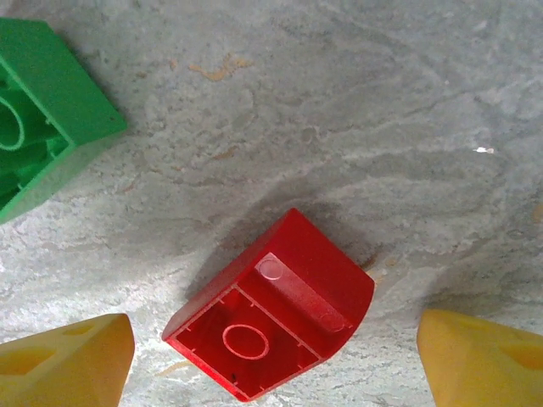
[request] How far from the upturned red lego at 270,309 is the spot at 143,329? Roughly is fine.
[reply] Approximately 8 cm.
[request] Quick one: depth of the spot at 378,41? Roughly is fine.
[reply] Approximately 7 cm.
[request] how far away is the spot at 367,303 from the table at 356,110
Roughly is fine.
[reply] Approximately 5 cm.
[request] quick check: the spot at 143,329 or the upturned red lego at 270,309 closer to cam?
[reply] The upturned red lego at 270,309.
